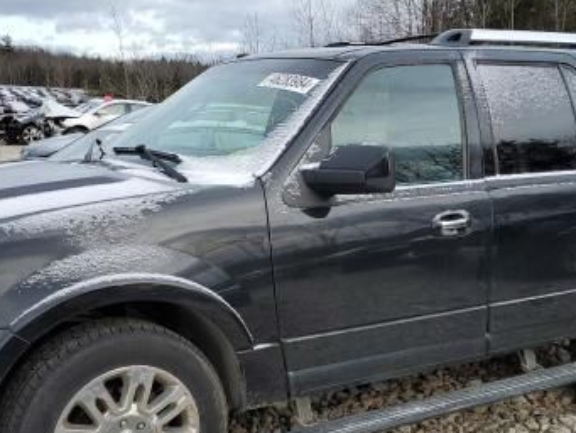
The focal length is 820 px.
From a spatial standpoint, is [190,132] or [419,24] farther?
[419,24]

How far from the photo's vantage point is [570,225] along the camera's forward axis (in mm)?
3999

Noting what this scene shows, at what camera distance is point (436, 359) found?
3667mm

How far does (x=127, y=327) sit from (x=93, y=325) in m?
0.12

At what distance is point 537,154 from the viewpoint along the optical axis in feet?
13.0

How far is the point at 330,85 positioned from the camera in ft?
11.4

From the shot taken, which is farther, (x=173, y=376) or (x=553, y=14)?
(x=553, y=14)

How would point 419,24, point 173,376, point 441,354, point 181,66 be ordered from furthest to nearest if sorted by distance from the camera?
point 181,66 > point 419,24 > point 441,354 > point 173,376

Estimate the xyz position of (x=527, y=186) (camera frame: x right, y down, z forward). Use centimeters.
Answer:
(113, -14, 386)

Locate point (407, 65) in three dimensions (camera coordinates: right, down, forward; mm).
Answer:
(532, -667, 3688)

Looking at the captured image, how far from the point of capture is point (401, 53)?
3.69 meters

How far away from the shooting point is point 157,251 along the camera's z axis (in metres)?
2.94

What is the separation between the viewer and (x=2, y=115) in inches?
1081

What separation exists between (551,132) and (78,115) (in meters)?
22.0

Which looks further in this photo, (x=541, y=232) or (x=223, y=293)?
(x=541, y=232)

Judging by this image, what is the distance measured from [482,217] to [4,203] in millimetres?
2031

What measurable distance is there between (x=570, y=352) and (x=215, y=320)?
2.59 meters

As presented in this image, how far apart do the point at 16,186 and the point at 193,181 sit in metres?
0.71

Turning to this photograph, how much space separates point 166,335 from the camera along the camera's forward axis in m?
2.95

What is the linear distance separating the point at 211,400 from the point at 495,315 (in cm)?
150

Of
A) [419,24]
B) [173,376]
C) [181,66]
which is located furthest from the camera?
[181,66]

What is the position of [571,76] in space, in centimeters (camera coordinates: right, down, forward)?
(145, -71, 424)

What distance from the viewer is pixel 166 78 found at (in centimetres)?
3211
